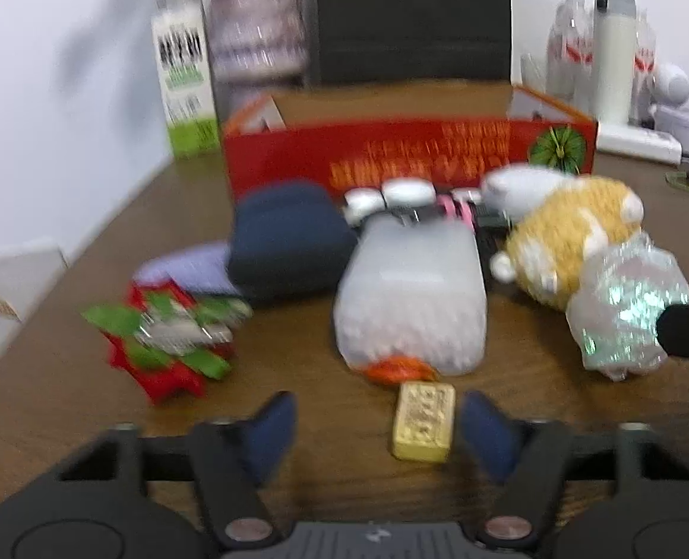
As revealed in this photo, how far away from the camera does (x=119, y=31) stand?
581mm

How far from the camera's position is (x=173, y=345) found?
7.42 inches

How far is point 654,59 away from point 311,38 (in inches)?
22.34

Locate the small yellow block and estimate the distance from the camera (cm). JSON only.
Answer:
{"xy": [424, 422], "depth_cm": 16.1}

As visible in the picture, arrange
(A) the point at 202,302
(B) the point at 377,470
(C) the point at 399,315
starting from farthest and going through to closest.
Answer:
1. (A) the point at 202,302
2. (C) the point at 399,315
3. (B) the point at 377,470

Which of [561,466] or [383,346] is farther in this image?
[383,346]

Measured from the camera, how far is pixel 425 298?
0.180 metres

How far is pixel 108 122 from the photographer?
2.177 feet

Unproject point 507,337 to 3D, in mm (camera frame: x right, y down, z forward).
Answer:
(82, 29, 212)

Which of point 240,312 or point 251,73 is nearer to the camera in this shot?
point 240,312

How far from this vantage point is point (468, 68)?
0.522 meters

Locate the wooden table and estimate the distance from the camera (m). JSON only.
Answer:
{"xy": [571, 396], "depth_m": 0.173}

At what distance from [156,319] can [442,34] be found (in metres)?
0.506

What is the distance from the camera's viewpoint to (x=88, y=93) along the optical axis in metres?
0.633

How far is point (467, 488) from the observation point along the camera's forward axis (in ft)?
0.475

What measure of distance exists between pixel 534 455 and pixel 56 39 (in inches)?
34.32

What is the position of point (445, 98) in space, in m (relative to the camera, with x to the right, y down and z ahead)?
(0.128, -0.237, 0.535)

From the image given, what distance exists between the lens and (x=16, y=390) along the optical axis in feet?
0.676

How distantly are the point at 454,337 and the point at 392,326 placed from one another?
27 mm

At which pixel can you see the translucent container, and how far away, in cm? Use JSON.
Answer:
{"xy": [413, 303], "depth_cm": 18.1}
